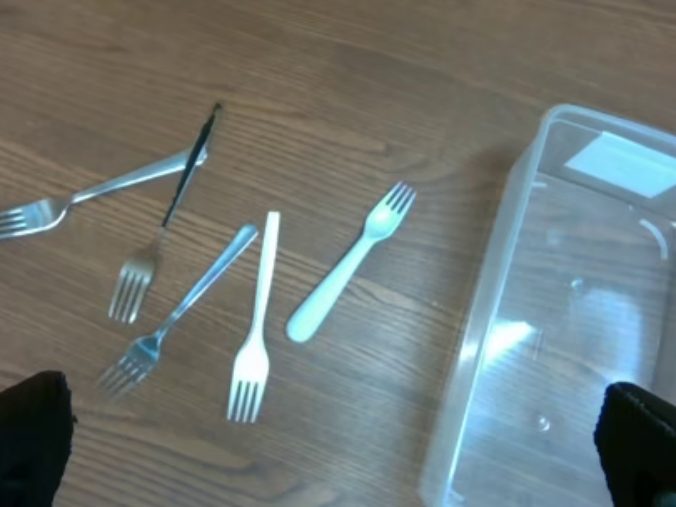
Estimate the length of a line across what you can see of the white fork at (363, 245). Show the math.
True span ≈ 16.5 cm
Endpoints: (290, 339), (409, 187)
Apparent span = √((409 − 290)² + (339 − 187)²) = 193 px
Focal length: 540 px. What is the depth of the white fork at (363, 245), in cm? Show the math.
Depth = focal length × true span ÷ apparent span = 540 × 16.5 ÷ 193 = 46.2 cm
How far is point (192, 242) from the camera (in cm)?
45.3
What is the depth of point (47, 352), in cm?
42.1
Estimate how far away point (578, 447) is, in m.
0.427
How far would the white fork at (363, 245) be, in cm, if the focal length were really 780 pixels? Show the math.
Depth = focal length × true span ÷ apparent span = 780 × 16.5 ÷ 193 = 66.7 cm
